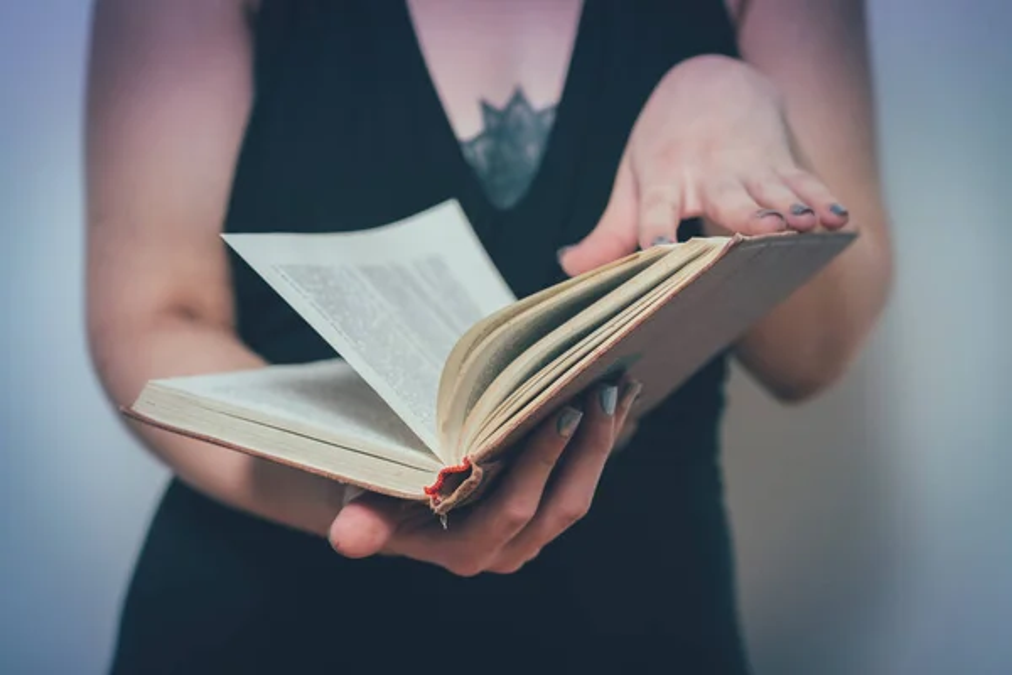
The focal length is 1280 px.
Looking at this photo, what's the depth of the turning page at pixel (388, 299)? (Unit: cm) roughly 45.0 cm
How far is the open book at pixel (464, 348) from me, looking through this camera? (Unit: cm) roughly 37.0 cm
